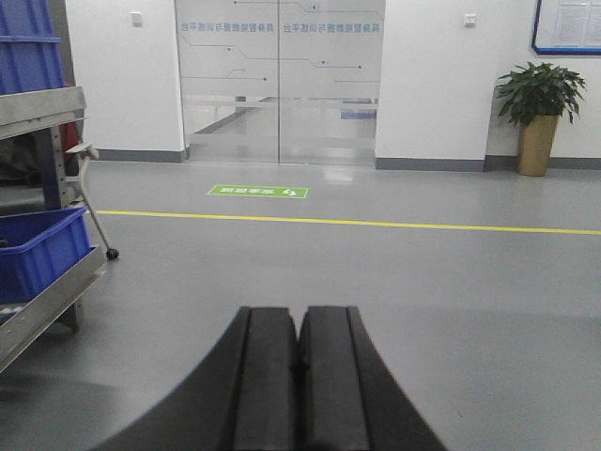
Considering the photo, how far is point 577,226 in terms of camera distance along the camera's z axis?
2.832 metres

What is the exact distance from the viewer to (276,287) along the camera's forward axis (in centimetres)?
207.6

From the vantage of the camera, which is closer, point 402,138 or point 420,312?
point 420,312

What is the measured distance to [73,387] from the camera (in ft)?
4.854

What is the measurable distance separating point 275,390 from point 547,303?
2.215m

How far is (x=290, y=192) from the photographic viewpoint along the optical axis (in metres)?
3.479

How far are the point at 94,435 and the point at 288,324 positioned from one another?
1.427 meters

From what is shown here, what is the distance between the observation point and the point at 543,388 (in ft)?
4.886

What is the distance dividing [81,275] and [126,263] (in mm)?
805

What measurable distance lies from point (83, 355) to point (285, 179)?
238.7cm

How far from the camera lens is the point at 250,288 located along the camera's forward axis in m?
2.075

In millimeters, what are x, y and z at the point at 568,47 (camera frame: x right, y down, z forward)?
(2296, -1308, 3902)

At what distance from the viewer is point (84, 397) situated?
4.701 ft

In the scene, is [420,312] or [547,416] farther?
[420,312]

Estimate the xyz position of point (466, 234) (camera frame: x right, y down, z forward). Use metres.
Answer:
(1.012, 0.166, 2.710)

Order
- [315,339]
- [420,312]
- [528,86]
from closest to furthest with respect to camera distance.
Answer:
[315,339]
[420,312]
[528,86]

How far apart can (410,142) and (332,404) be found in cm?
415.6

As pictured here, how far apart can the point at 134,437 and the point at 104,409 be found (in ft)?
4.990

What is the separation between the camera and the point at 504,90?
3868mm

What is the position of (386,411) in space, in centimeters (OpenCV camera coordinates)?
(1.7, 3.7, 8.4)

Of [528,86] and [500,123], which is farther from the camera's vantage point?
[500,123]

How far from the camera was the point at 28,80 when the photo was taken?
1325 millimetres

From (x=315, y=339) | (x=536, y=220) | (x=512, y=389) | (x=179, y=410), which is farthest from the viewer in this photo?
(x=536, y=220)
